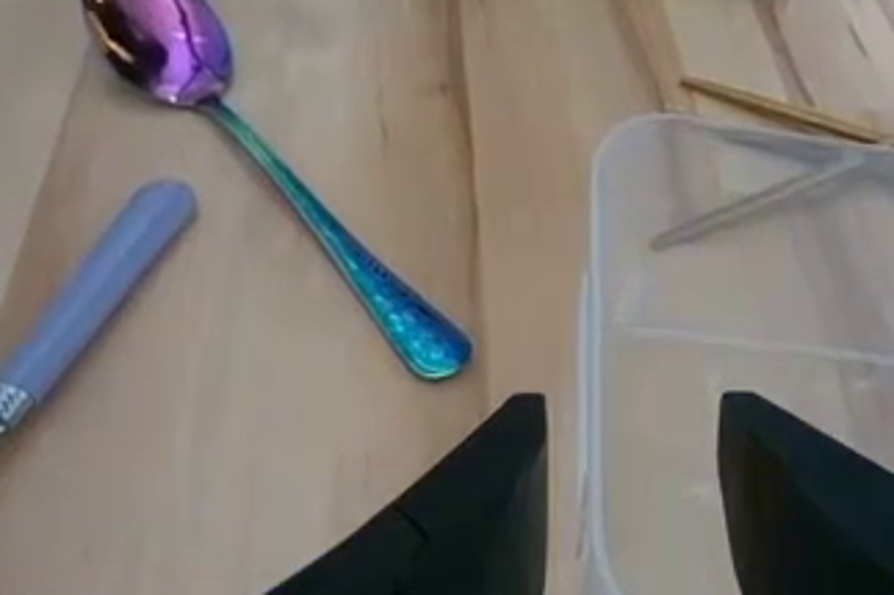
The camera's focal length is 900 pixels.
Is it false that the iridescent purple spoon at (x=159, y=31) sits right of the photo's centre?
yes
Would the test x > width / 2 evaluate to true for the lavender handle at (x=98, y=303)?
no
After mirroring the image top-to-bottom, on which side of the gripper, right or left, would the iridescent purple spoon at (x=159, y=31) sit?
left
